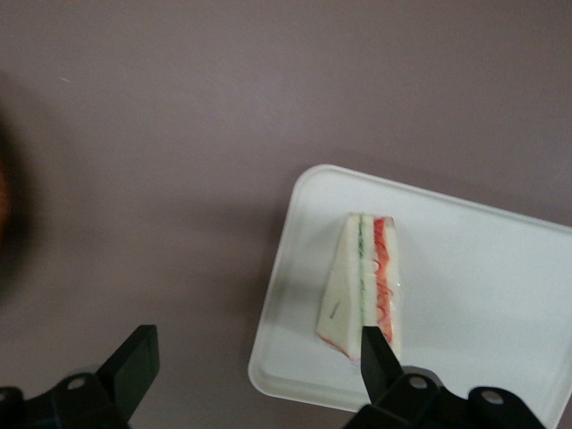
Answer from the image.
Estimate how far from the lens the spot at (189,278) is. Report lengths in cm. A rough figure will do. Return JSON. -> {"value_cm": 37}
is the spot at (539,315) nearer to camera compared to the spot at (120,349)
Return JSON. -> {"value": false}
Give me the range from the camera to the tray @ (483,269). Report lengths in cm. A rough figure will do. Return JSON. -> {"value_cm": 38}
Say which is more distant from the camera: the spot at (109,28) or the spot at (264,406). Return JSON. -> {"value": "spot at (264,406)"}
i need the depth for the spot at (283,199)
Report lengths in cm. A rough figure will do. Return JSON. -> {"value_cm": 36}
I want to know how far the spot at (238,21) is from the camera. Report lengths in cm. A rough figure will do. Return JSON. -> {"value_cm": 33}
